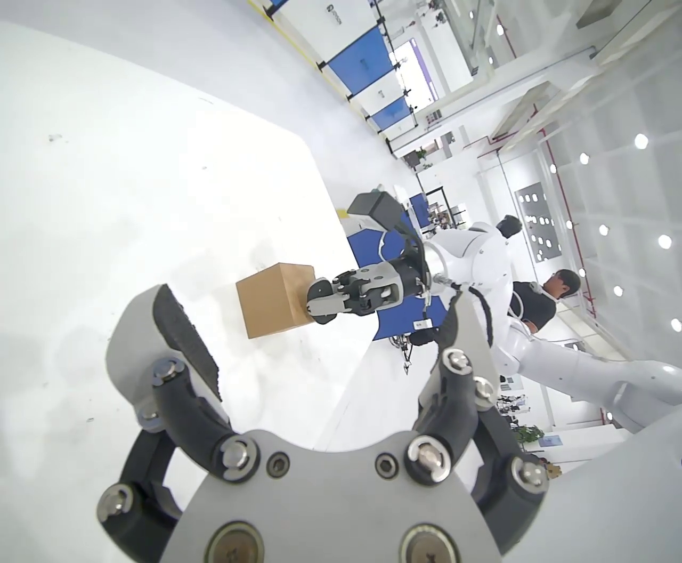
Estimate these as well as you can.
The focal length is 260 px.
**Question:** Tell me which of the surface at 451,378 and the carton located at 272,304 sits nearer to the lens.
**Answer:** The surface at 451,378

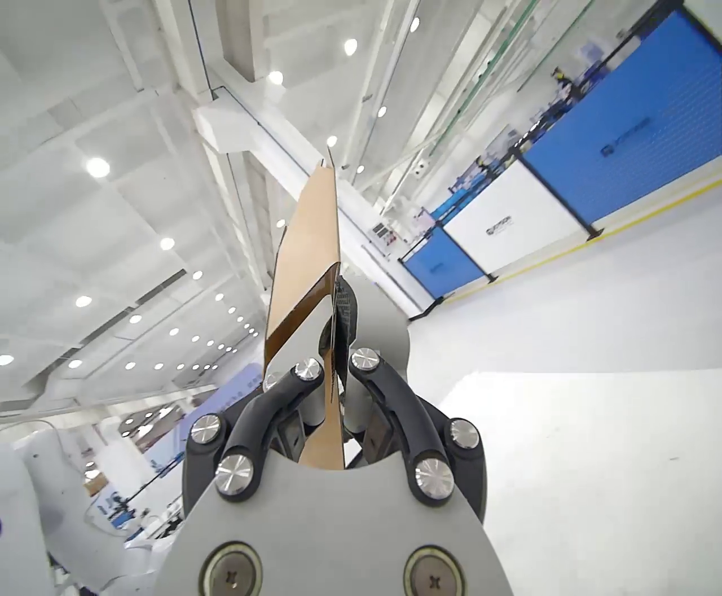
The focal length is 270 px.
**Question:** Tell me which of the surface at 357,534 and the surface at 542,494 sits nearer to the lens.
**Answer:** The surface at 357,534

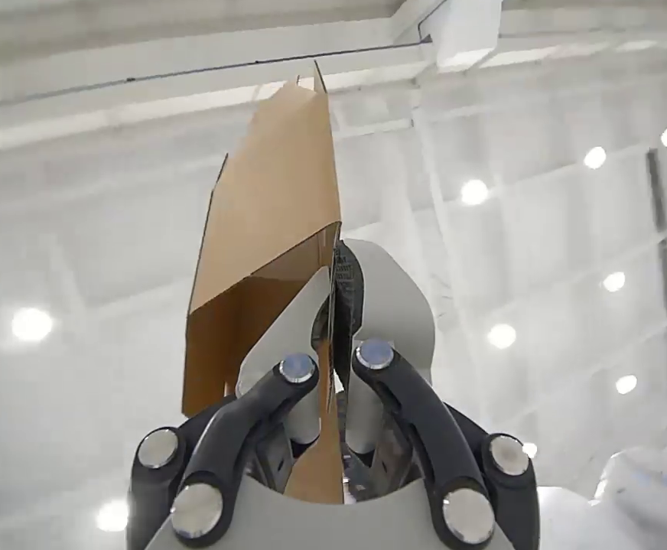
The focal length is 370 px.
**Question:** Tell me which of the surface at 608,368 and the surface at 43,231 sits nearer to the lens.
**Answer:** The surface at 43,231

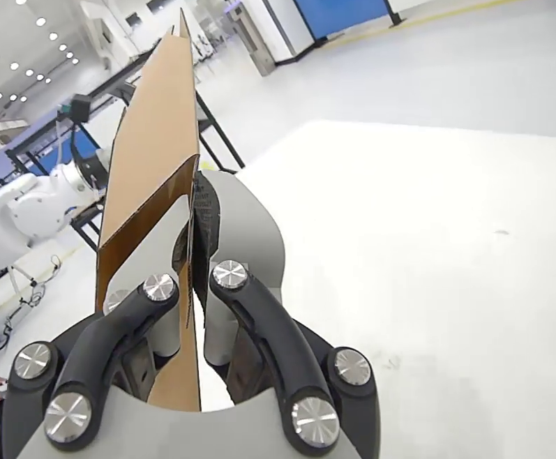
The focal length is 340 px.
**Question:** Tell me which of the surface at 40,31 and the surface at 505,395 sits nearer to the lens.
**Answer:** The surface at 505,395

